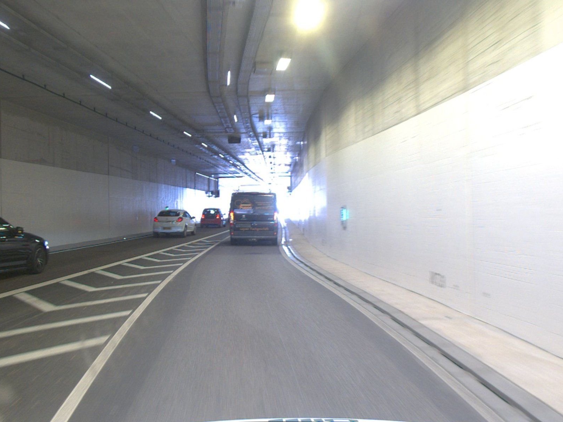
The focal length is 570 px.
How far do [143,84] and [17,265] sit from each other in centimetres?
686

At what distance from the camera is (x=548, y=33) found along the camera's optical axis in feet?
19.5

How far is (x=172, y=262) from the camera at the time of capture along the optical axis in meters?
16.4

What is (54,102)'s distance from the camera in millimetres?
19266

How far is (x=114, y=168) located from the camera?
29.5 m

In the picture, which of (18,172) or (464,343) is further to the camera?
(18,172)

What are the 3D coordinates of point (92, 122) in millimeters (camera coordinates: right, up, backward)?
(-7896, 3545, -23755)

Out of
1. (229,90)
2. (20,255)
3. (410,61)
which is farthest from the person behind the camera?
(229,90)

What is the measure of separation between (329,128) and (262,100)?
3.35m

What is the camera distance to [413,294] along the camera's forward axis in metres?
9.83

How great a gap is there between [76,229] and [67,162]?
9.11ft

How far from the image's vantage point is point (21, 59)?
1387 centimetres

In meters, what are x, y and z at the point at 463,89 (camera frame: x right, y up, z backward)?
(2.59, 1.64, -8.04)

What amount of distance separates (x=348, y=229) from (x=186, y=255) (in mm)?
6447

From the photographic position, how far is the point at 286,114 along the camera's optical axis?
22.8 m

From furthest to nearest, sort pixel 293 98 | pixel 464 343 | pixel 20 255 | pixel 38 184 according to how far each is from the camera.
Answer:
pixel 38 184 → pixel 293 98 → pixel 20 255 → pixel 464 343

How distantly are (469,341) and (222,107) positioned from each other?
14.9 metres

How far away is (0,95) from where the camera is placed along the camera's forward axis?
18.0 meters

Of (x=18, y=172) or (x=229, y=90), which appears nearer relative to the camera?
(x=229, y=90)

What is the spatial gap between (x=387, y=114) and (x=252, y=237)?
1222 centimetres

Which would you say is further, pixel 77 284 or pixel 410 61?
pixel 77 284

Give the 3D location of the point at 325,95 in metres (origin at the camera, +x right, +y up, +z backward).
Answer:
(1.41, 3.54, -18.27)

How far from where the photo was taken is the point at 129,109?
20.0 metres
